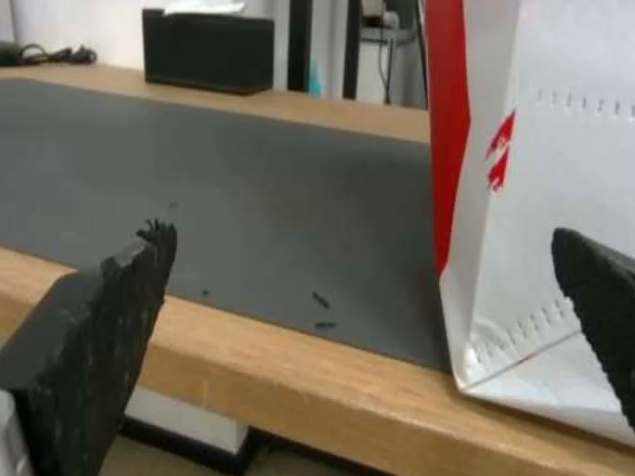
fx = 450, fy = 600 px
Query: Can you measure the point at (513, 246) to the point at (101, 105) (inches)? Roughly is fine.
Result: 24 in.
Query: Find which of the point at (227, 282) and the point at (137, 444) lies farther from the camera.
Result: The point at (137, 444).
Query: Is the point at (422, 449) more than 4 in from where the picture was taken? Yes or no?
Result: Yes.
Query: How much is the distance from the point at (137, 444) to the point at (227, 282) (inches)? Roughly is fine.
Result: 45 in.
Query: does the point at (513, 246) sit further than 10 in away from the lens
Yes or no?
Result: No.
